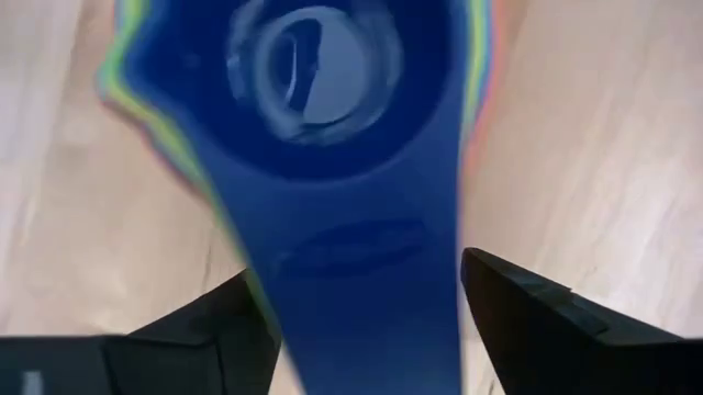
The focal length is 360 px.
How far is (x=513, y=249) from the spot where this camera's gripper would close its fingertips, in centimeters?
6.1

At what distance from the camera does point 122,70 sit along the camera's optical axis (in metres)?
0.120

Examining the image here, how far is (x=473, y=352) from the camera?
0.141m

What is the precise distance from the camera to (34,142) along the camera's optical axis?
0.400ft

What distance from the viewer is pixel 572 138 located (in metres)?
0.136

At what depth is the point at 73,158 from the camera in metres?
0.123

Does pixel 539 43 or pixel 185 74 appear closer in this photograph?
pixel 185 74

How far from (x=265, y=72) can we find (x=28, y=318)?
123 mm

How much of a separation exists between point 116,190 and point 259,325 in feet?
0.282

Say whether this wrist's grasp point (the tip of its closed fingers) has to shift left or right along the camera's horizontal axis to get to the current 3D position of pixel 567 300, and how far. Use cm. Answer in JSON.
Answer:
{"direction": "right", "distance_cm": 3.3}

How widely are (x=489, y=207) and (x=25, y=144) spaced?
16.8 cm

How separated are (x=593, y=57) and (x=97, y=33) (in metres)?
0.180

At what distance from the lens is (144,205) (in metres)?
0.127

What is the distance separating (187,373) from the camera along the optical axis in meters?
0.048

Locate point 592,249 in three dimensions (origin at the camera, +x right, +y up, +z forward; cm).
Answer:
(9.7, -2.0, 14.0)

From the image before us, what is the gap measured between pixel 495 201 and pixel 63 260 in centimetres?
16.1

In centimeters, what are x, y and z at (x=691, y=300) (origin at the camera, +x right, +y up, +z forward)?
(14.1, -4.1, 14.5)

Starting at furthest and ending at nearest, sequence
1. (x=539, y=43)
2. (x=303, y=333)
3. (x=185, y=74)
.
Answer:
(x=539, y=43), (x=185, y=74), (x=303, y=333)

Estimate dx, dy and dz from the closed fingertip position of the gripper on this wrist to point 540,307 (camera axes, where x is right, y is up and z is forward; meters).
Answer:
(0.027, -0.003, -0.039)

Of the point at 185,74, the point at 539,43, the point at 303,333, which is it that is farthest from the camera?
the point at 539,43

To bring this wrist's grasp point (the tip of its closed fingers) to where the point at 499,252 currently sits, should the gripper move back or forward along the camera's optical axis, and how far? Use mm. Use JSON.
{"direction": "forward", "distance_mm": 29}

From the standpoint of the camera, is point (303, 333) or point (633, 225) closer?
point (303, 333)

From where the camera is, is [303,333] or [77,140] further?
[77,140]

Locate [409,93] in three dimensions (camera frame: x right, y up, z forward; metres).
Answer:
(0.021, 0.037, 0.125)

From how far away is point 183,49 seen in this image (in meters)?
0.110

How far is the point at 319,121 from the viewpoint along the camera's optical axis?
0.401ft

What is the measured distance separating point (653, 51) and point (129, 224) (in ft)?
0.678
